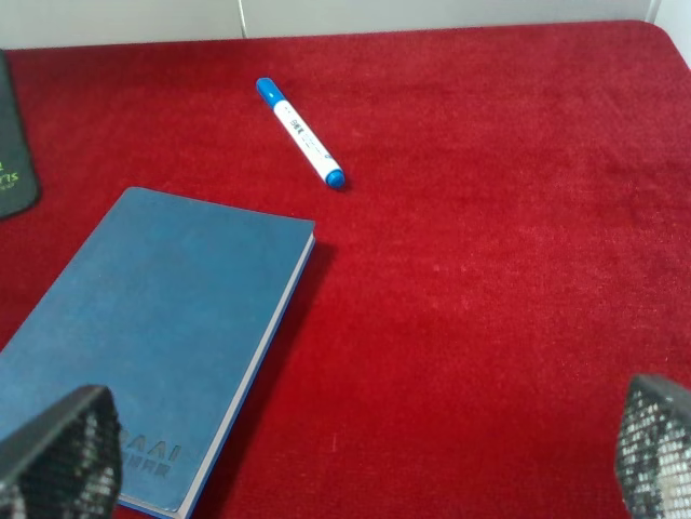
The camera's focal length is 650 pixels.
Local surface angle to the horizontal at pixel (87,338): 2 degrees
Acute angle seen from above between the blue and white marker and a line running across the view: 62 degrees
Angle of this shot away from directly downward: 40 degrees
